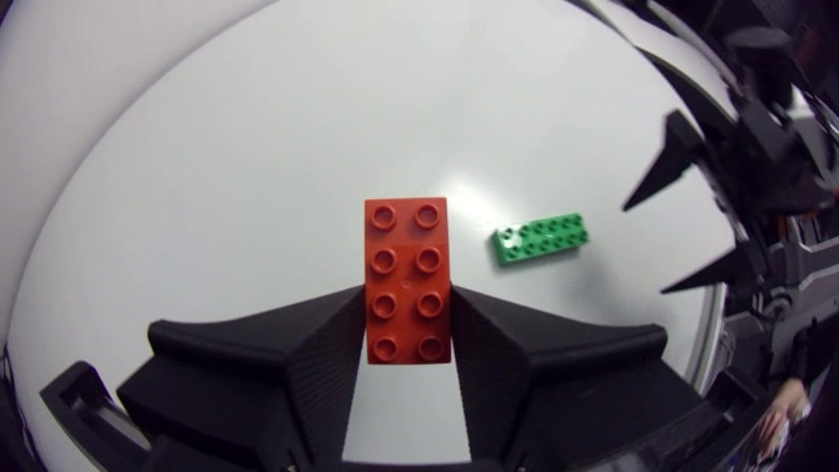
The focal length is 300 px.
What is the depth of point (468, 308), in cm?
8.1
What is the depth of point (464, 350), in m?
0.081
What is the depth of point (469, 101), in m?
0.327
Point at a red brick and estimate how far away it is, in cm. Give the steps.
Location: (408, 278)
Edges: (407, 198), (407, 363)
Apparent size = 363 − 198 = 165 px
Actual size ≈ 6.4 cm
Depth = focal length × actual size / apparent size = 300 × 6.4 / 165 = 11.6 cm
